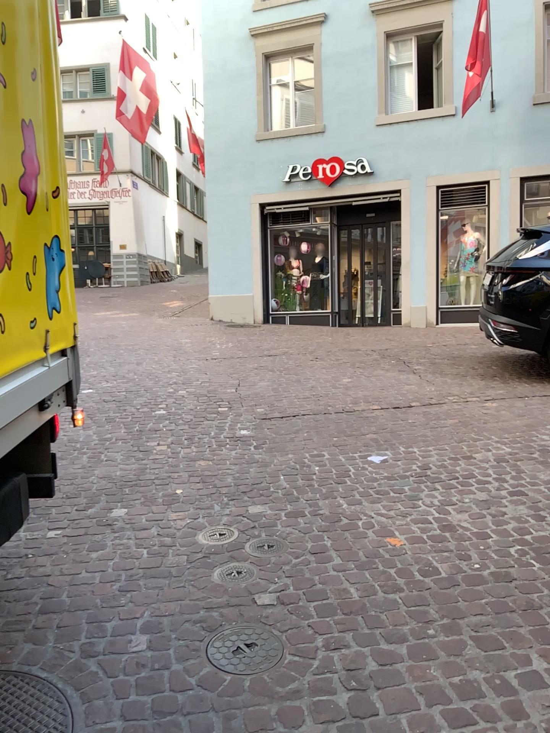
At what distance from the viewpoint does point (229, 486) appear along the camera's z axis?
12.2 ft

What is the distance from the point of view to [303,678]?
6.58 ft

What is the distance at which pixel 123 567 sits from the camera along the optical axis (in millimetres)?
2740

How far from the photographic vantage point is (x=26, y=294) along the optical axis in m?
2.13

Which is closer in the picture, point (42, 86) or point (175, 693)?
point (175, 693)

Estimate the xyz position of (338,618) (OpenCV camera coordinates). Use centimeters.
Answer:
(24, 97, 233)

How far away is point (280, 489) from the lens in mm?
3670

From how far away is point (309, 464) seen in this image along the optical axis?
411cm

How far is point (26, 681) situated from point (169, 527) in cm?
120

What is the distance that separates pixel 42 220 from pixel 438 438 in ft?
10.6

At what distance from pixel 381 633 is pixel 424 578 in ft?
1.47

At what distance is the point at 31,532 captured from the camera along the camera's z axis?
10.1 ft

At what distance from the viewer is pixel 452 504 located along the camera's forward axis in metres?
3.36

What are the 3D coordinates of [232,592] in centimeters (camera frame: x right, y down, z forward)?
(-18, 94, 253)

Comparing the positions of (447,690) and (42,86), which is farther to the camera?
(42,86)

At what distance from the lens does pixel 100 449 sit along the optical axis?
4.42m

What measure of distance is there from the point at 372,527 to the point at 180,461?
1586 millimetres

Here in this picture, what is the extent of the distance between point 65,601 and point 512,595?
1801mm

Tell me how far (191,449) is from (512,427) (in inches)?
95.9

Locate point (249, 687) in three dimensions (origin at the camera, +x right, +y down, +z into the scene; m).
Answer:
(-0.09, 1.04, 1.97)
